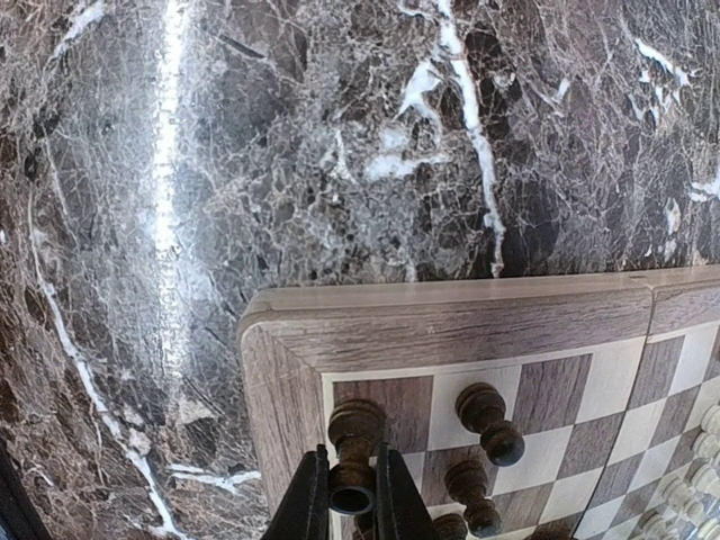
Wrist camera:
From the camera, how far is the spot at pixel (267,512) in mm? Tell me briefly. 152 millimetres, roughly.
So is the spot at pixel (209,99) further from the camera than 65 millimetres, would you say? yes
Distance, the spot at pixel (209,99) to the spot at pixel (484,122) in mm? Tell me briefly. roughly 90 millimetres
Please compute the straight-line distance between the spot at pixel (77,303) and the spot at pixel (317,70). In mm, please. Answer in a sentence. I'd say 121 millimetres.
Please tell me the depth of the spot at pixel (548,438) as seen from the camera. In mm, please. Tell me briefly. Depth: 122 millimetres.
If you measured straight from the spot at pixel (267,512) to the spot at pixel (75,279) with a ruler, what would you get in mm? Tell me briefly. Just about 131 millimetres.
